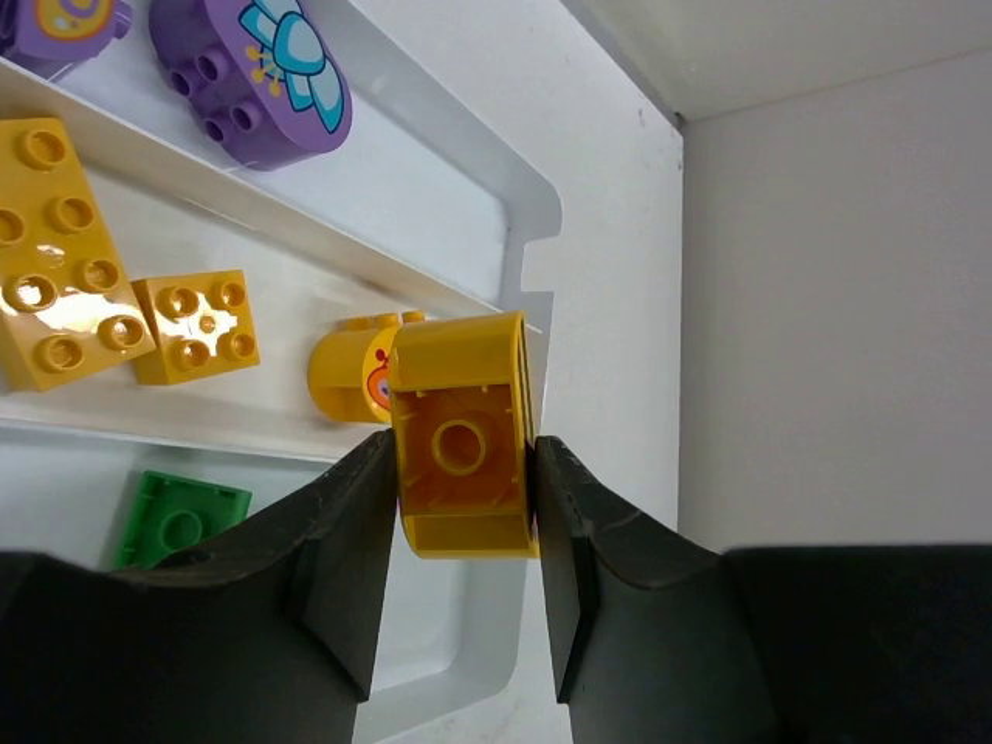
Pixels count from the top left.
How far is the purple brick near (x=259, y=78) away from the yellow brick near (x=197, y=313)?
~75 millimetres
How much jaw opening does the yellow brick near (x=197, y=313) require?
~31 millimetres
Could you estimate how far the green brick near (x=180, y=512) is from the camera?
~181 millimetres
